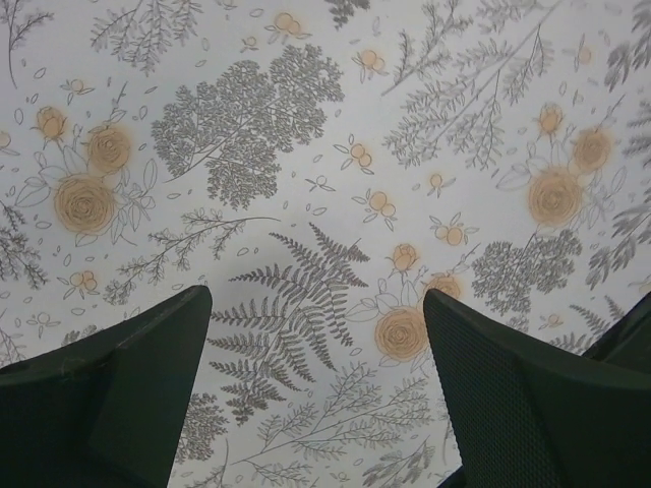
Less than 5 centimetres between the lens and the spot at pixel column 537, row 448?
no
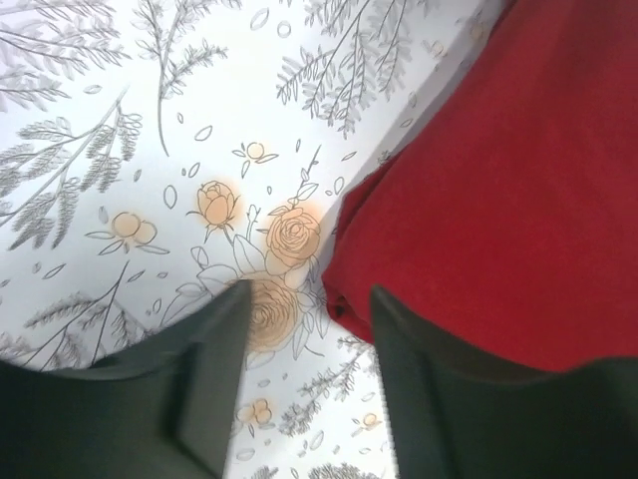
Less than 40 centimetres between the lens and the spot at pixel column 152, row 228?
yes
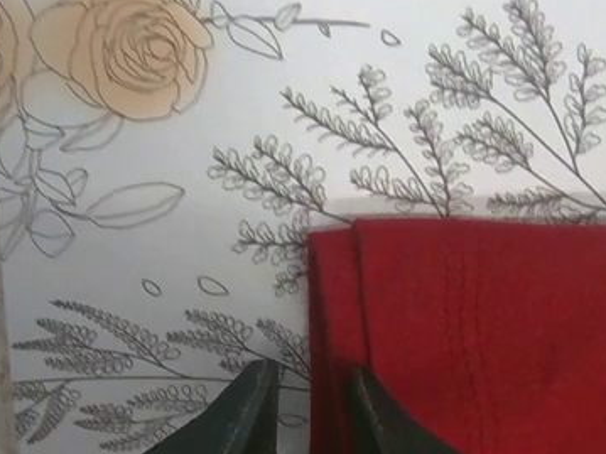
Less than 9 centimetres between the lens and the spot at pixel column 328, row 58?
no
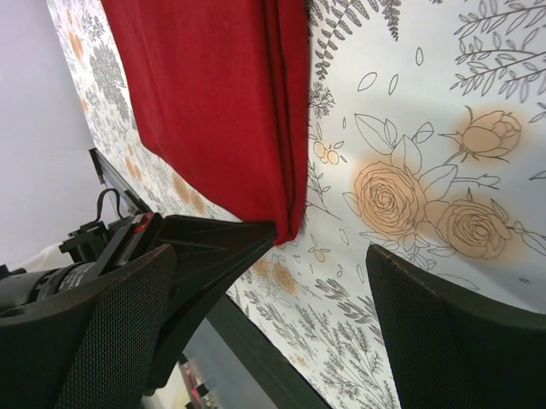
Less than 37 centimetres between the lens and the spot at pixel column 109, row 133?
no
